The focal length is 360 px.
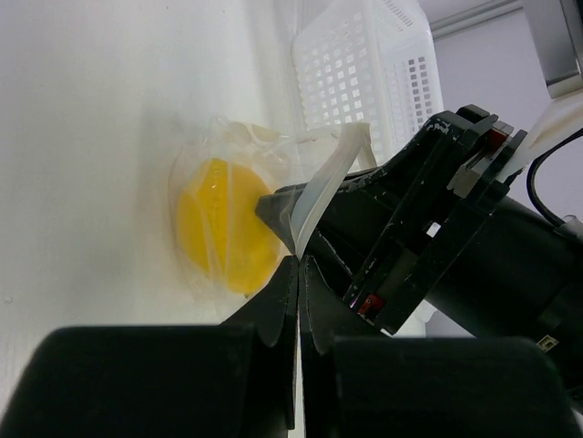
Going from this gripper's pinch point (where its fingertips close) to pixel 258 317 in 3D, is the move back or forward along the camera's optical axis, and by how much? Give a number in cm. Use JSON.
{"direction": "back", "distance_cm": 6.5}

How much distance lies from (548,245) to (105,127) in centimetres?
22.5

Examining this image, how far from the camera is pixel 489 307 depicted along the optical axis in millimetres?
131

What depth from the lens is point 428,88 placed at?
51.2 centimetres

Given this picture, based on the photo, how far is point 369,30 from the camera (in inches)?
11.70

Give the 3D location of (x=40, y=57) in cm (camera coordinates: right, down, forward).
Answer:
(-13.0, -8.3, 17.9)

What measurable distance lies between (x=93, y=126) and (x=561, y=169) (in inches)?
29.97

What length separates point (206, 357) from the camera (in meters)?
0.032

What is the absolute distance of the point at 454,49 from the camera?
2.601 ft

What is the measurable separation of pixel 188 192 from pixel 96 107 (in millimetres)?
72

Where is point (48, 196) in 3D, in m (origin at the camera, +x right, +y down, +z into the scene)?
(-0.124, -0.011, 0.176)

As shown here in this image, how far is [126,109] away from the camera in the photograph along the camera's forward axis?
216 mm

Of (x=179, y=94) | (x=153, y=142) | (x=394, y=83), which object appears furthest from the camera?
(x=394, y=83)

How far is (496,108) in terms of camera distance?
732 mm

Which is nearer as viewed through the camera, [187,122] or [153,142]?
[153,142]

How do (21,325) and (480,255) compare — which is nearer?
(480,255)

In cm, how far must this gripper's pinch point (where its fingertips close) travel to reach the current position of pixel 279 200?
5.5

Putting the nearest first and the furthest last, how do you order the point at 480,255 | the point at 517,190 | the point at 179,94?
1. the point at 480,255
2. the point at 179,94
3. the point at 517,190

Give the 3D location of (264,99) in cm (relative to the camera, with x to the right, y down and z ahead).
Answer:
(-3.0, -11.2, 33.5)

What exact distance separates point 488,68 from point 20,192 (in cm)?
84.9

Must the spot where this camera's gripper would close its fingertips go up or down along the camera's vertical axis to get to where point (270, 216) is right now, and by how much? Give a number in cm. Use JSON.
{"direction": "up", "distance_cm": 2.1}

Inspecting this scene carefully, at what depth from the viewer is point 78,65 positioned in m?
0.195

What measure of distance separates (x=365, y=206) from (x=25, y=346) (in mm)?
169

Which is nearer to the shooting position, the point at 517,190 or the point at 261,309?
the point at 261,309

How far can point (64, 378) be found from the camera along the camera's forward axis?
3.2cm

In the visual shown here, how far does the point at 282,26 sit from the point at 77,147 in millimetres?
267

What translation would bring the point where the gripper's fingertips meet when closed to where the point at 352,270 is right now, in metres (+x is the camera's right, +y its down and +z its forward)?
(0.026, 0.005, 0.017)
